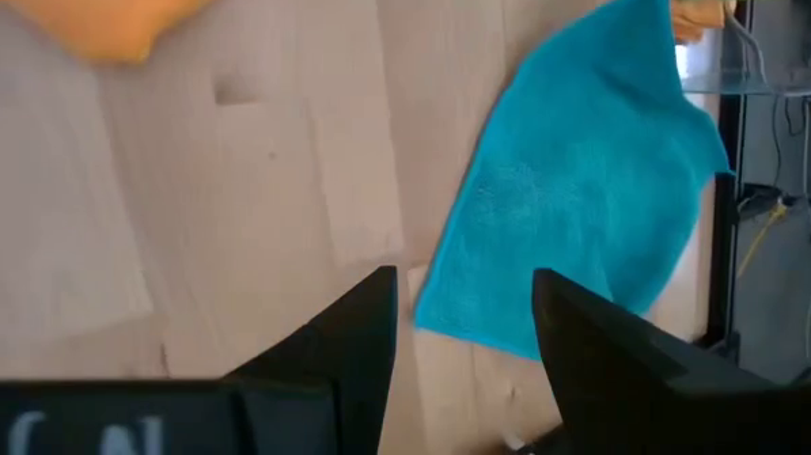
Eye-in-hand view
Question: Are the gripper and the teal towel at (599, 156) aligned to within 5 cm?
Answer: no

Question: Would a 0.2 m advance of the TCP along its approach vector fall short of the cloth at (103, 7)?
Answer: no

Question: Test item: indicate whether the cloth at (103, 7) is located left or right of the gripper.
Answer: left

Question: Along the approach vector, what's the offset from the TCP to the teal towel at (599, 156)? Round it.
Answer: 26 cm

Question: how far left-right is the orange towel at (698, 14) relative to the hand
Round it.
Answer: 20 cm right

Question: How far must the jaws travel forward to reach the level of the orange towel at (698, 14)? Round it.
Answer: 29 cm

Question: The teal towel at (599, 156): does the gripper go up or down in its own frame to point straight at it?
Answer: down

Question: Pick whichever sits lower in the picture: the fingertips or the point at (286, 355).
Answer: the point at (286, 355)

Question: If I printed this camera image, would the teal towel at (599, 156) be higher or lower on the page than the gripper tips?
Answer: higher

